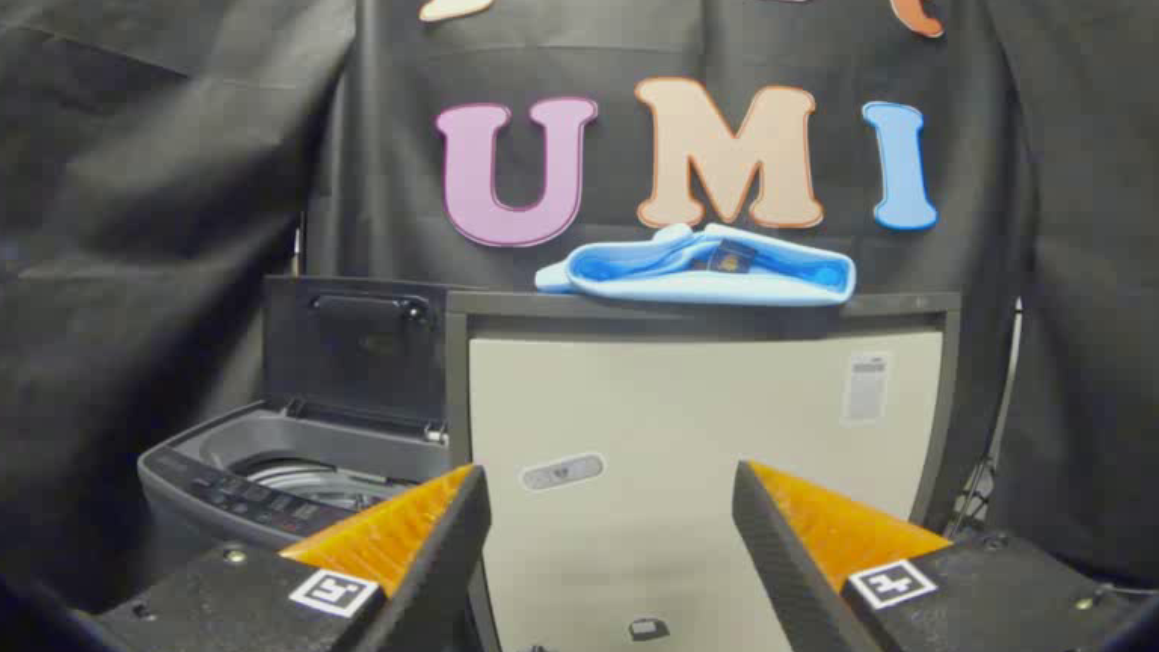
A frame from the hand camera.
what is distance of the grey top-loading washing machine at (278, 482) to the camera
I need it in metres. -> 0.509 m
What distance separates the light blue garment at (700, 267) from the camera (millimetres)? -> 327 mm
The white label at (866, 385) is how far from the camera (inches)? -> 13.1 in
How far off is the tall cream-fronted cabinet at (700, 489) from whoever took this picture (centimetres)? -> 32.0 cm
